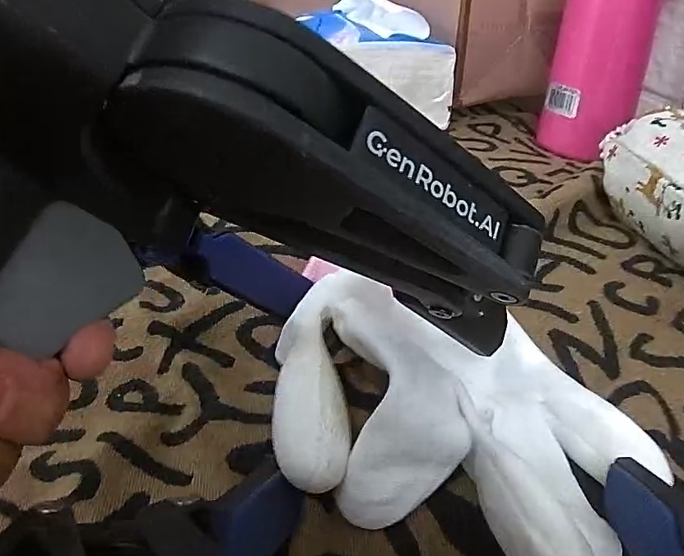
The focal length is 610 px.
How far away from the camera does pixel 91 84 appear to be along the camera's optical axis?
0.300 feet

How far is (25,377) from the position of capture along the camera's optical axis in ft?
0.365

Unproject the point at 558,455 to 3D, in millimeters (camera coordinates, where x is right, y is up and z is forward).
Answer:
(52, -43, 139)

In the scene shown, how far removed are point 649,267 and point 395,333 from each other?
0.535ft

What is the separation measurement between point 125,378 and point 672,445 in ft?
0.630

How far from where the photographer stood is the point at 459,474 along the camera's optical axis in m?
0.173

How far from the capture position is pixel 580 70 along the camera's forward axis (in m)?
0.376

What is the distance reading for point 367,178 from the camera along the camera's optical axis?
0.104 metres

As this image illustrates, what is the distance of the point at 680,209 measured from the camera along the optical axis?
0.770ft

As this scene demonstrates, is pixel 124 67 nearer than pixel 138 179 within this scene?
Yes

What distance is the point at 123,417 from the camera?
19.7cm

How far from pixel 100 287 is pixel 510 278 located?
87 mm

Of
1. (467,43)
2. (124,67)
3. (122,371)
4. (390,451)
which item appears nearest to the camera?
(124,67)

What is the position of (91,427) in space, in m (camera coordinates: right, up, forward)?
(-0.087, -0.048, 0.194)

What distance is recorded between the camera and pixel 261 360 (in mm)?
221

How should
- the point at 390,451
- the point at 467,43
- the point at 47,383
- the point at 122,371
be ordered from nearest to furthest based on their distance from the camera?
1. the point at 47,383
2. the point at 390,451
3. the point at 122,371
4. the point at 467,43

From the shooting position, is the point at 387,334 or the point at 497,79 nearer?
the point at 387,334

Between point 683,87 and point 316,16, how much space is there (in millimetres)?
271

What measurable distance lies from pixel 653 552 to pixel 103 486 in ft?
0.503

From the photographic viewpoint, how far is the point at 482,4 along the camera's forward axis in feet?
1.263

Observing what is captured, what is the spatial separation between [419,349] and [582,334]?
0.097 metres

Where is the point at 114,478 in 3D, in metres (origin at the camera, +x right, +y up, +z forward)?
(-0.072, -0.060, 0.175)

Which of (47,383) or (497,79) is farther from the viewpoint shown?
(497,79)
